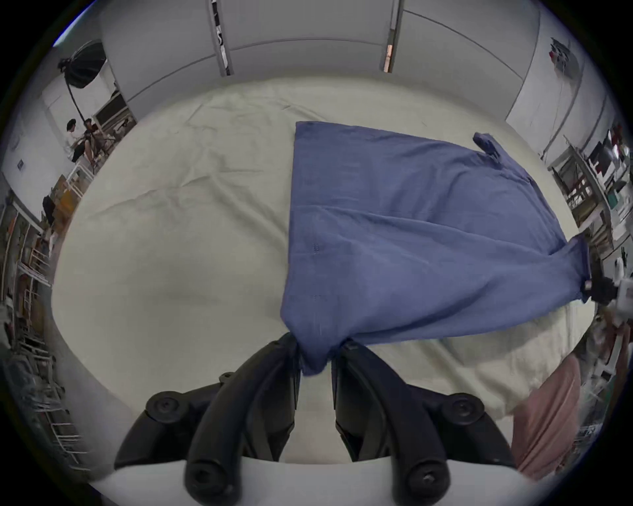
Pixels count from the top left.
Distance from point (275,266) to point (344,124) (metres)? 0.284m
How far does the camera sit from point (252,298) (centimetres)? 18.0cm
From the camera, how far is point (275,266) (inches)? 7.5in
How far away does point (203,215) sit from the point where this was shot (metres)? 0.215m
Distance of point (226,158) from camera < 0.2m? no
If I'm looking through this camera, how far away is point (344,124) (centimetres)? 28.7cm
